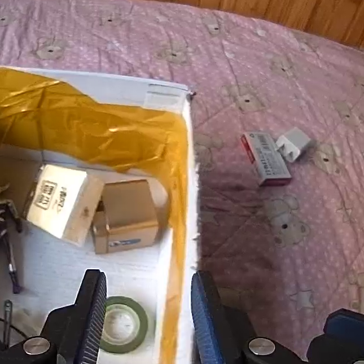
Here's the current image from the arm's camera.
Estimate the distance that separates the tape roll at (124, 325) and the pink bed at (347, 99). No need to be exact. Write numbers in words.
Forty-eight centimetres.
From the small packet at (266, 158), how far is the point at (65, 276)? No need to be exact. Write numbers in words.
Twenty-four centimetres.
Which object lies further away from the lens, the pink bed at (347, 99) or the tape roll at (124, 325)?
The pink bed.
Report the depth value at the small packet at (266, 158). No need to be exact. Write numbers in words.
Thirty-eight centimetres.
What depth does the camera see the point at (88, 34) at? No need to be exact. Write numbers in words.
Forty-eight centimetres.
what is distance of the point at (65, 276) to the camera
No need to be exact. Write numbers in words.
Twenty-seven centimetres.
Based on this photo, what's the distance between the point at (88, 34) and the point at (281, 162)? No need to be exact. Write numbers in words.
Thirty-three centimetres.
